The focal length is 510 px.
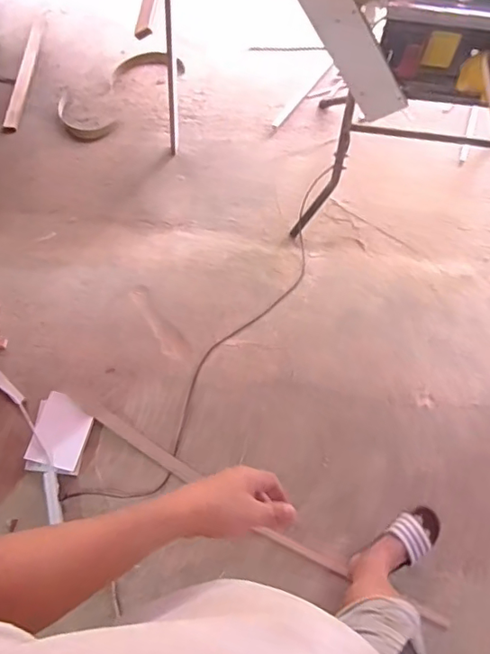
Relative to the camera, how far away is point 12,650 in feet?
0.749

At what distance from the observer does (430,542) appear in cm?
128.3

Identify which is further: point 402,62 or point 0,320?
point 0,320

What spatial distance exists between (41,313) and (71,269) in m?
0.216

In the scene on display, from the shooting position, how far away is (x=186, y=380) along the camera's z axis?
1606mm

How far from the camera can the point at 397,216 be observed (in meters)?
2.092

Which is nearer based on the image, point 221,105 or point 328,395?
point 328,395

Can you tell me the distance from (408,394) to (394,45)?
37.77 inches

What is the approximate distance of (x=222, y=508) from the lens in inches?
19.52

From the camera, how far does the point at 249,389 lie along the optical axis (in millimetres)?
1583

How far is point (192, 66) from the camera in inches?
93.44

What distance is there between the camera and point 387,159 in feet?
6.758

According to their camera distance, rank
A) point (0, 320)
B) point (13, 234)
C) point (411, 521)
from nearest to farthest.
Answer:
point (411, 521) → point (0, 320) → point (13, 234)

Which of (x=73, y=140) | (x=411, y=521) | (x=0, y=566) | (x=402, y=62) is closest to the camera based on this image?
(x=0, y=566)

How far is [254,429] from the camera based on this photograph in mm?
1524

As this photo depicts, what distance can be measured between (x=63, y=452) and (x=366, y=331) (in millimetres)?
1033

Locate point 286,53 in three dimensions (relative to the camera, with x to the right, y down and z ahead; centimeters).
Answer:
(18.1, -121.2, 241.0)

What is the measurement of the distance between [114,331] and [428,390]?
1016 millimetres

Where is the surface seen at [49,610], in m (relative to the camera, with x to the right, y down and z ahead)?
(-0.168, 0.243, 0.415)

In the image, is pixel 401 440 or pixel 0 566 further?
pixel 401 440

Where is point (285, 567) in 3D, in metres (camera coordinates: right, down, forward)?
(0.114, 0.672, 1.392)

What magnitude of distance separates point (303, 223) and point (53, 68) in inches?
55.59

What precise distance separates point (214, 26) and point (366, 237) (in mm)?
1195
